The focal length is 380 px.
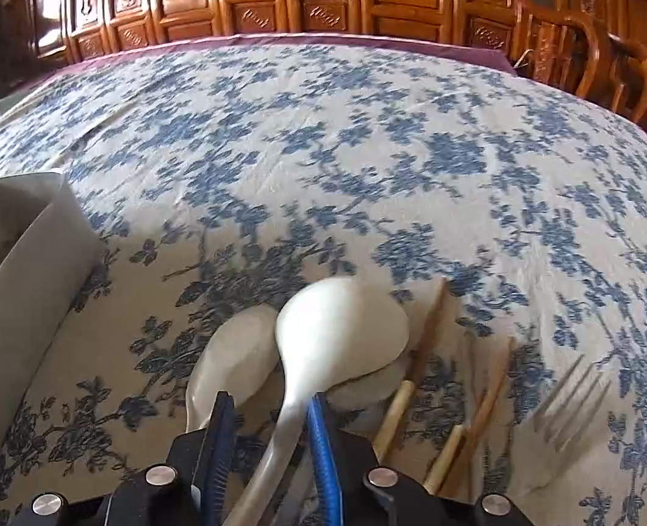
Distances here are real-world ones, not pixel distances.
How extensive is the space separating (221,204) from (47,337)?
0.128 meters

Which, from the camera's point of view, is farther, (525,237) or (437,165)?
(437,165)

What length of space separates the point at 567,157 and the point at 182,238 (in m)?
0.330

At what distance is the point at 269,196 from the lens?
0.228 metres

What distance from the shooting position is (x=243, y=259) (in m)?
0.192

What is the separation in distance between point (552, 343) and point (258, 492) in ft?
0.492

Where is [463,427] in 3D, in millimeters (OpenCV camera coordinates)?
(57, 62, 130)

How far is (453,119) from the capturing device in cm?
31.1

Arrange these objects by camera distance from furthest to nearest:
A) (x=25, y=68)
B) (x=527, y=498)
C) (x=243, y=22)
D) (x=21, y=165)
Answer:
(x=25, y=68), (x=243, y=22), (x=21, y=165), (x=527, y=498)

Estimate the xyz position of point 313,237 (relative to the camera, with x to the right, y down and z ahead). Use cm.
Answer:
(-0.5, -1.4, 20.1)

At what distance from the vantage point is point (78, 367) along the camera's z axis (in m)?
0.146

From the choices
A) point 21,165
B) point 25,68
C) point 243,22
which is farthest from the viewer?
point 25,68

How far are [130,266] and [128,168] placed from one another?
0.385ft

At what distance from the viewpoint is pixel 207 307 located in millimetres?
170

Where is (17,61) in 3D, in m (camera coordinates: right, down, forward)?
(-1.384, -1.052, 1.156)

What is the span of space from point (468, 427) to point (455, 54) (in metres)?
0.981

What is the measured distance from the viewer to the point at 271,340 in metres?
0.149

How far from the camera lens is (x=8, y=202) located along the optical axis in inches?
7.35

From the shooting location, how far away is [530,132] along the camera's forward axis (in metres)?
0.311

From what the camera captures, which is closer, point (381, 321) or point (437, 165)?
point (381, 321)

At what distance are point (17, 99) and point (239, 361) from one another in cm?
80.3

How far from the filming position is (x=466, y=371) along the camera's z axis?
0.149 meters

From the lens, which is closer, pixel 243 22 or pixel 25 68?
pixel 243 22
